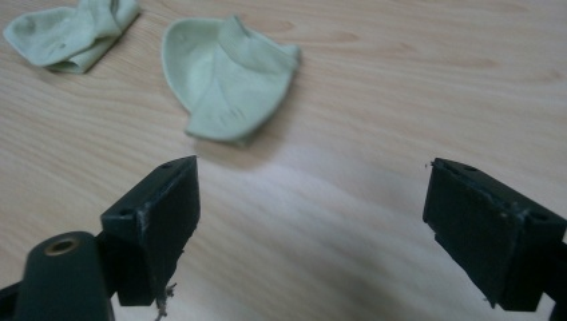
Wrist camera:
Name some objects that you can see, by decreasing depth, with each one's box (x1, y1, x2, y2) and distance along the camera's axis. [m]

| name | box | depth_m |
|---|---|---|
| light green cloth | [4, 0, 140, 74] | 0.234 |
| light green cloth | [162, 16, 300, 142] | 0.181 |

